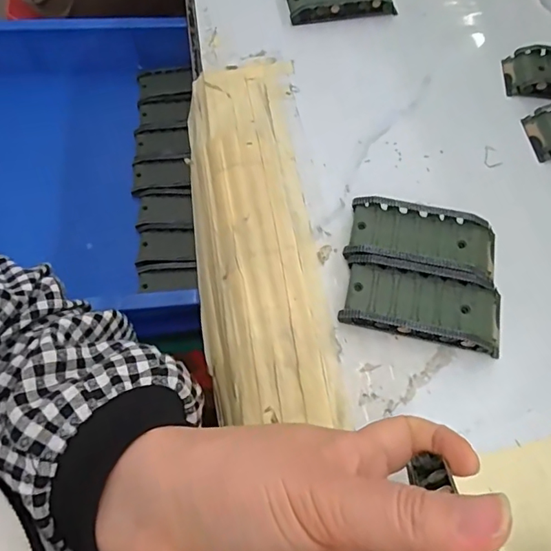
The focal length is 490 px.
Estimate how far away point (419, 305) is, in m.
0.290
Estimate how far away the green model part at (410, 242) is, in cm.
32.2
